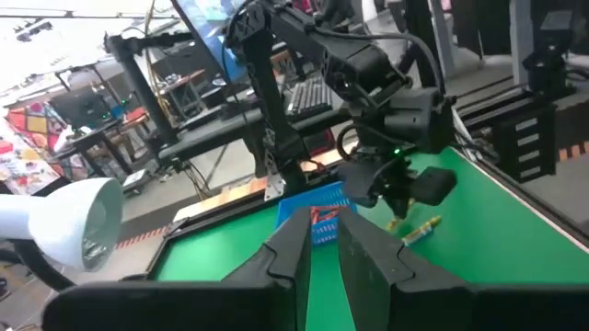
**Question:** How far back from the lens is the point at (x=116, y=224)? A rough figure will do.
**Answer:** 46 centimeters

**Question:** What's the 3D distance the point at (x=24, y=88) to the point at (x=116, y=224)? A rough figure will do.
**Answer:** 523 centimeters

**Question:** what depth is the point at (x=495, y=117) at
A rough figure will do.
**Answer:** 66 centimeters

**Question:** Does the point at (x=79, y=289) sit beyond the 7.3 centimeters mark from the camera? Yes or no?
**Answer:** no

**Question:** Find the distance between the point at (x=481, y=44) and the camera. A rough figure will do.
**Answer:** 308 centimeters

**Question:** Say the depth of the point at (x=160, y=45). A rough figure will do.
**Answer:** 109 centimeters

